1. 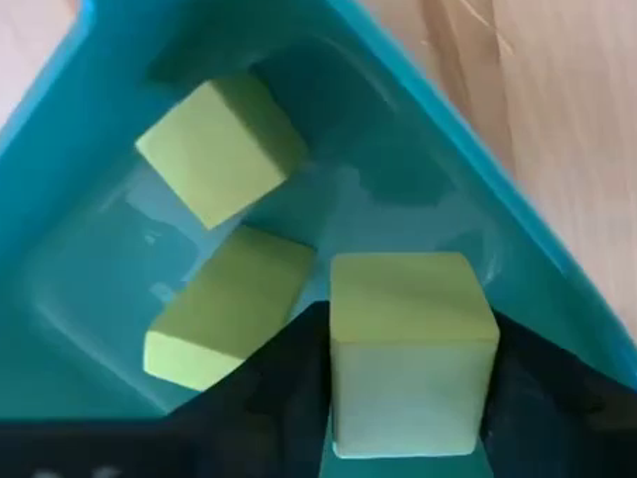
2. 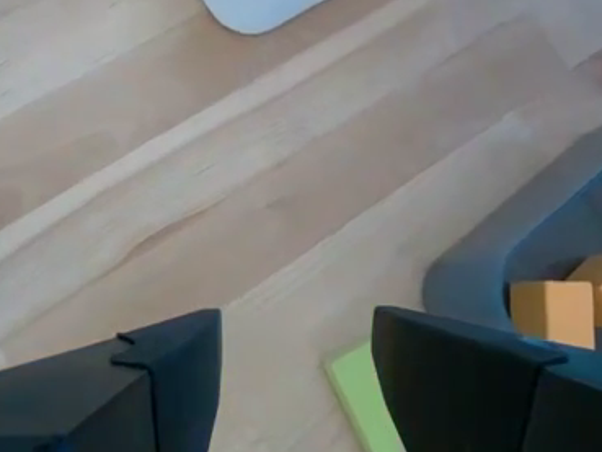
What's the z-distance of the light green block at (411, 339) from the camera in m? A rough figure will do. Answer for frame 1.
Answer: 0.08 m
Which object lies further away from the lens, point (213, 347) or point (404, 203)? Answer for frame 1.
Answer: point (404, 203)
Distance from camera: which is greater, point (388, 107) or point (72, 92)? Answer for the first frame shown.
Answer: point (388, 107)
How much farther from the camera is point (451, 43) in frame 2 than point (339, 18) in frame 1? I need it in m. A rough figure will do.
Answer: 0.22 m
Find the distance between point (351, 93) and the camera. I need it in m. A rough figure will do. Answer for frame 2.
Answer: 0.31 m
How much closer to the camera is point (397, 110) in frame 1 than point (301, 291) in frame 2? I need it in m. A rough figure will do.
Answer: 0.16 m
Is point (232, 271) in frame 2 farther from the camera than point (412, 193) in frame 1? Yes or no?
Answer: yes
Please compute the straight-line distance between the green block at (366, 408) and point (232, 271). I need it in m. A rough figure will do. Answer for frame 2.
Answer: 0.10 m
